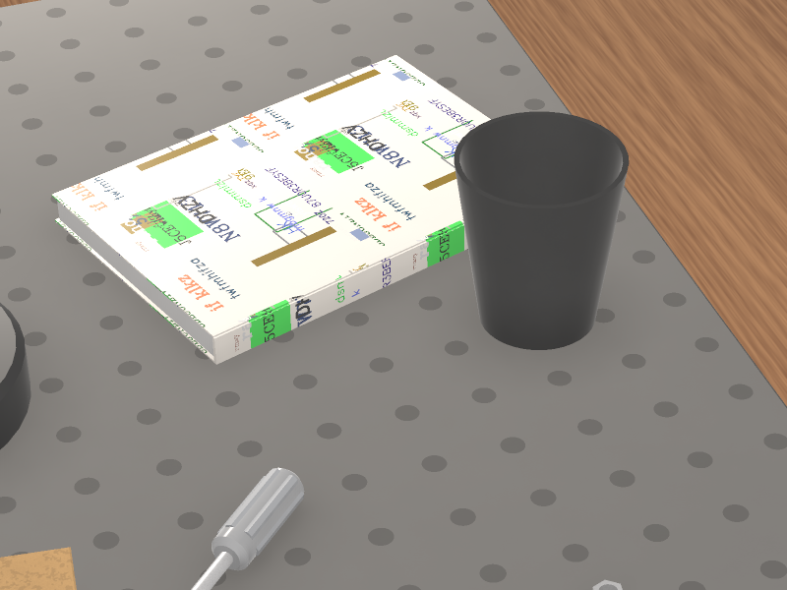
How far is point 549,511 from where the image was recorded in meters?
1.131

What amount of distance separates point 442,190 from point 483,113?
10.9 centimetres

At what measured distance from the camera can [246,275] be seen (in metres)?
1.254

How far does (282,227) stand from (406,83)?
0.521 feet

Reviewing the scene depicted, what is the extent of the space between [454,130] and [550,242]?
0.202 metres

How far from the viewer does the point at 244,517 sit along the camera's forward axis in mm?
1101

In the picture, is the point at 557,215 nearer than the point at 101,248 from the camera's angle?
Yes

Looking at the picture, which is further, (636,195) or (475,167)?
(636,195)

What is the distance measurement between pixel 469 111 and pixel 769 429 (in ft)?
0.979

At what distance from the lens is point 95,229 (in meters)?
1.290

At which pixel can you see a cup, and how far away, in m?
(539, 246), 1.178 m

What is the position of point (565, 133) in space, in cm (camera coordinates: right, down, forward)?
(8.8, -8.3, 122.9)

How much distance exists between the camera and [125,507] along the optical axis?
1.138 metres

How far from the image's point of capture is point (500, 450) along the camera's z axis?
1167mm

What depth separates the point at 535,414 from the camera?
118.8 centimetres

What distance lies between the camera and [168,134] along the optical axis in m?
1.396

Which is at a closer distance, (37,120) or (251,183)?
(251,183)

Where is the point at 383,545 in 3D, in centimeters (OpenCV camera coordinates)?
(-0.5, 11.6, 111.5)
